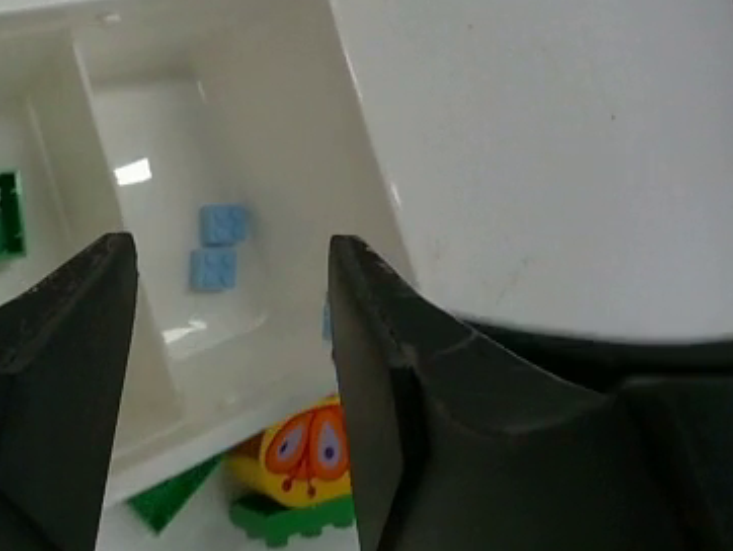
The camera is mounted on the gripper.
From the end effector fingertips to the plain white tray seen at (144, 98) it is 199 mm.
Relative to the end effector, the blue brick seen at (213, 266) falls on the left.
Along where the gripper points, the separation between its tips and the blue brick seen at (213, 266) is 93 mm.
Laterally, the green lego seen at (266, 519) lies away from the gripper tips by 3 mm right.
